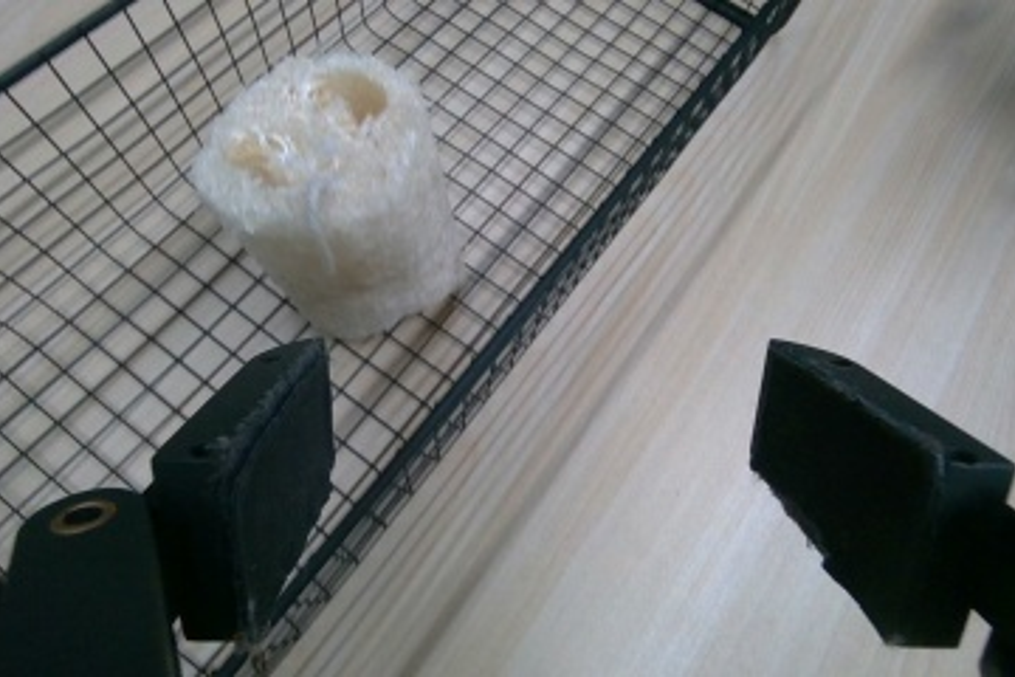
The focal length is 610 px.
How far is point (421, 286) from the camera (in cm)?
18.9
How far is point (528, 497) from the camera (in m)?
0.205
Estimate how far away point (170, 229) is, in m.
0.229
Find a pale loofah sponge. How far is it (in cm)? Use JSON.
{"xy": [317, 179], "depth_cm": 14.3}
